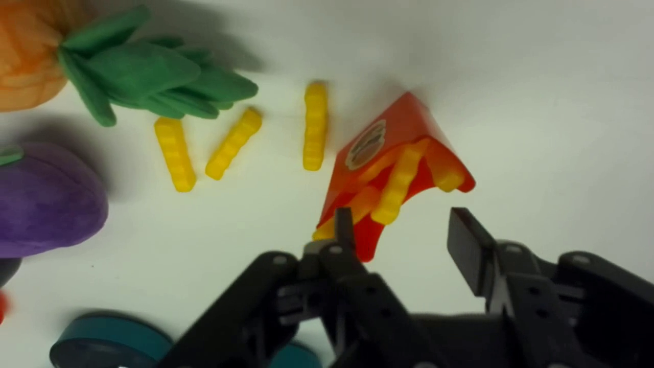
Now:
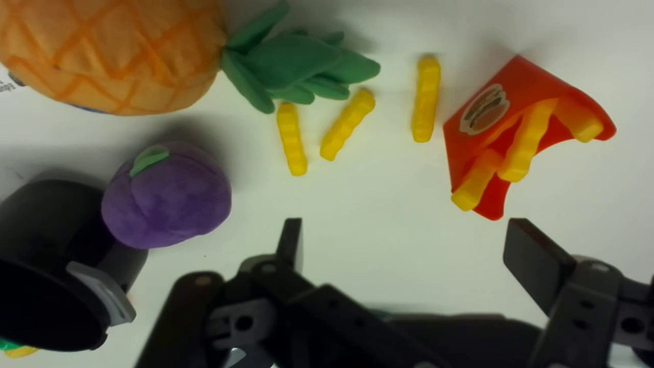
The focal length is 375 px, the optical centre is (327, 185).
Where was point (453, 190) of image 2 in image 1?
[318, 226]
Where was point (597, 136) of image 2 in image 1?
[458, 187]
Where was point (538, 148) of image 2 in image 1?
[408, 192]
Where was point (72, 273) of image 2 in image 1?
out of view
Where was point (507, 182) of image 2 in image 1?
[380, 224]
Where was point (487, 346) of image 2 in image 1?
on the gripper
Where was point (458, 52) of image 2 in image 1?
[347, 81]
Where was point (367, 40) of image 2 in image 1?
[254, 58]
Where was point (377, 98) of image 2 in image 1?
[265, 120]
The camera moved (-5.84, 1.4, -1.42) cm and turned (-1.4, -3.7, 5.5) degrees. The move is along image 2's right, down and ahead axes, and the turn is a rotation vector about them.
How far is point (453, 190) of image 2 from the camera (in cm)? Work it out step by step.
Match in image 1: (318, 226)
Lens distortion: small
Corrected for the turn = (318, 226) rotated by (1.4, 3.7, -5.5) degrees = (346, 216)
Parallax in x = 346 - 453 = -107 px
Pixels from centre = 346 - 327 = 19 px
Depth = (focal length * move right - pixels from centre * move ahead) / parallax = (375 * (-5.84) - 19 * (-1.42)) / (-107) = (-2190 - (-26.98)) / (-107) = -2163.02 / (-107) = 20.2 cm
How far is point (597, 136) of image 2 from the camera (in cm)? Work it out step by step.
Match in image 1: (458, 187)
Lens distortion: small
Corrected for the turn = (458, 187) rotated by (1.4, 3.7, -5.5) degrees = (485, 164)
Parallax in x = 485 - 597 = -112 px
Pixels from centre = 485 - 327 = 158 px
Depth = (focal length * move right - pixels from centre * move ahead) / parallax = (375 * (-5.84) - 158 * (-1.42)) / (-112) = (-2190 - (-224.36)) / (-112) = -1965.64 / (-112) = 17.6 cm
